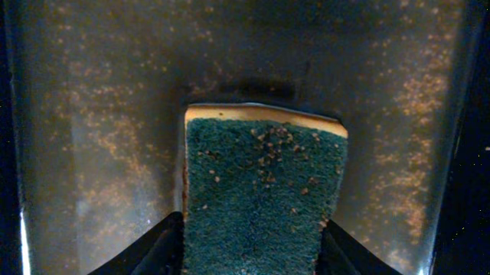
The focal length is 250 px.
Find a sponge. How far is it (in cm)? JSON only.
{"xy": [266, 153], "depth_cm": 7.5}
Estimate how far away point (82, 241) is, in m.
0.108
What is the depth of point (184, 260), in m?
0.081
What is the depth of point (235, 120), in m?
0.074
